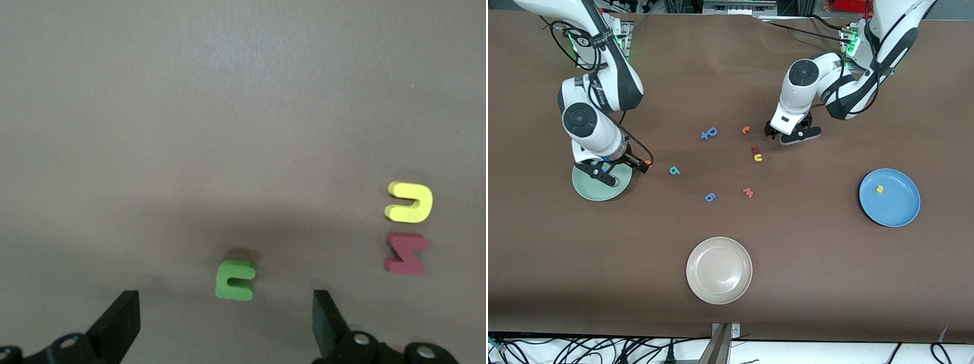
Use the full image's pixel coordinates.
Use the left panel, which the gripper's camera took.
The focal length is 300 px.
Q1. right of the claw: the dark red letter located at (x=407, y=252)? Answer yes or no.
A1. yes

Q2. Measured only along the gripper's pointing direction, how far away from the fingertips is the dark red letter located at (x=407, y=252), in meters?
A2. The dark red letter located at (x=407, y=252) is 0.015 metres ahead.

